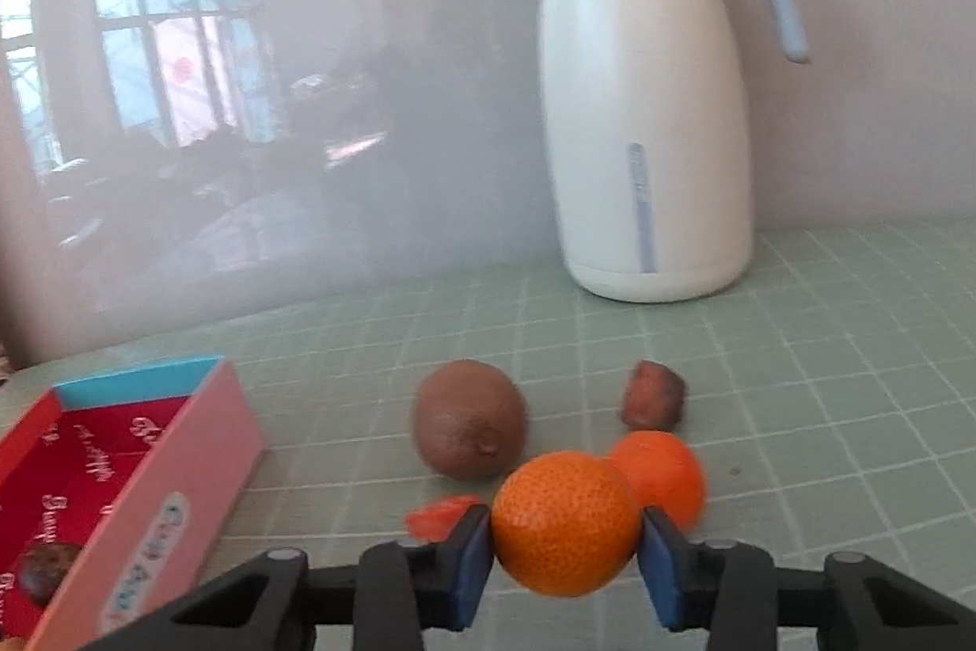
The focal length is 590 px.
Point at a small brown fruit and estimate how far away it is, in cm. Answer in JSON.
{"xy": [654, 396], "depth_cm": 23.9}
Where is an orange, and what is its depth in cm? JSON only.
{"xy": [564, 523], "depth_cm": 11.5}
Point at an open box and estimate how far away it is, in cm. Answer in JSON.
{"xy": [185, 466], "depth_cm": 21.2}
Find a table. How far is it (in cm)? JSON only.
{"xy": [936, 396], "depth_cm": 24.1}
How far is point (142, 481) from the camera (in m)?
0.183
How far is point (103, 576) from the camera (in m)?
0.152
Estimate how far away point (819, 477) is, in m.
0.216
